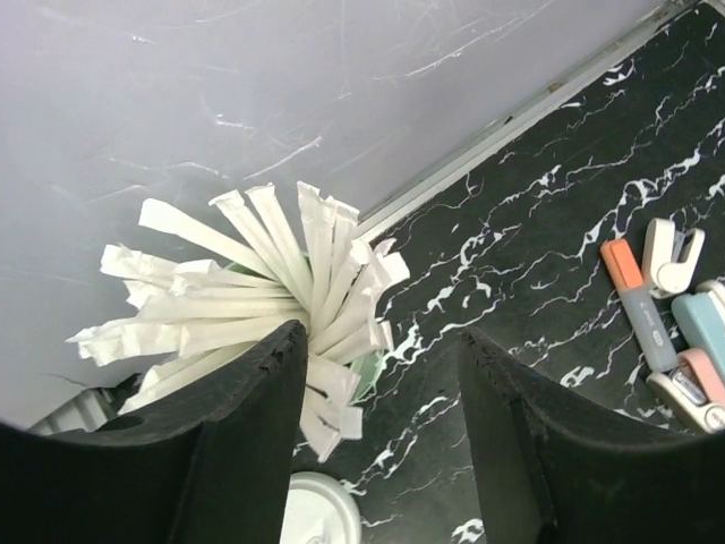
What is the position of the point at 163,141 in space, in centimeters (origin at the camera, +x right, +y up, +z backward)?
(-10.0, 6.6, -25.2)

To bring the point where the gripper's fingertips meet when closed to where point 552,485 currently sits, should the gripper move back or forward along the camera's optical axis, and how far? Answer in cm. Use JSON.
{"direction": "back", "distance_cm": 8.8}

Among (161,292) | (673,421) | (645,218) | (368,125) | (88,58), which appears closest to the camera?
(88,58)

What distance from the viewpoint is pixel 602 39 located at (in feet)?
1.57

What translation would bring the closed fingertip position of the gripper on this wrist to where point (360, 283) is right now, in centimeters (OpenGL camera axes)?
(-0.6, 1.3, -9.6)

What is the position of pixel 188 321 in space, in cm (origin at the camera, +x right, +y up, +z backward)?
(-8.6, -2.5, -24.8)

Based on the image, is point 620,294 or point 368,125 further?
point 620,294

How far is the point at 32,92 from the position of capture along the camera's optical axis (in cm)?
19.2

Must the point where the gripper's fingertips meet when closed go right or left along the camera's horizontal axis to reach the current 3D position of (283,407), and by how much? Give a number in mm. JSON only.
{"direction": "left", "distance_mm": 24}

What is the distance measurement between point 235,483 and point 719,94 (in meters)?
0.56

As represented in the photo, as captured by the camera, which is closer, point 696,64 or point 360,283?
point 360,283

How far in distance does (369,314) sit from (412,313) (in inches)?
8.12

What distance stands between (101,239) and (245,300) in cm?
9.5

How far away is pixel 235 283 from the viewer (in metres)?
0.26

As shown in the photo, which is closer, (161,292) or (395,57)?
(161,292)

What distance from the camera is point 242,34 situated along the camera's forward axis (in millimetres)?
227

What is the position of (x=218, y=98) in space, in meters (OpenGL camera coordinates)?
(-0.072, 0.087, -0.250)

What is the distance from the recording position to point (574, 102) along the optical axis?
46.6 centimetres

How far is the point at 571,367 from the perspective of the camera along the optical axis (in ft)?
1.35

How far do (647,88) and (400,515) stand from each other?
456mm

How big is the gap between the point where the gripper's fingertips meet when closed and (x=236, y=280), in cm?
13.4

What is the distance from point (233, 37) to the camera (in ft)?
0.74

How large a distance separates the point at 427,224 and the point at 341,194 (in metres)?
0.09

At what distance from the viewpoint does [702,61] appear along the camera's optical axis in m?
0.46

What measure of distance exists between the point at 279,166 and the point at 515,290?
234 millimetres

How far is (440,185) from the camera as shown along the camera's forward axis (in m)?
0.46

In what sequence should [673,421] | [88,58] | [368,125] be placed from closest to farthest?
[88,58] < [368,125] < [673,421]
